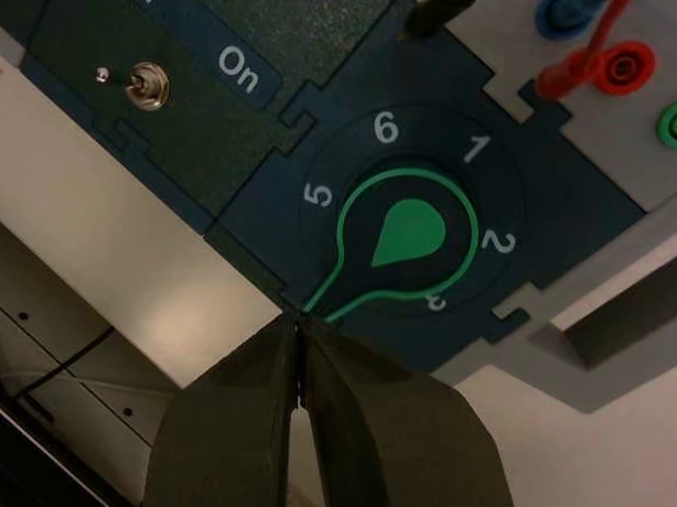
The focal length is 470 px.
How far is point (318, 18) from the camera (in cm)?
14.7
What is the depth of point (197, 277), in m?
0.296
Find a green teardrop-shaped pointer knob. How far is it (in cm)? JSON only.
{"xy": [403, 240], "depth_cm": 14.2}
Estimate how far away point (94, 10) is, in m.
0.167
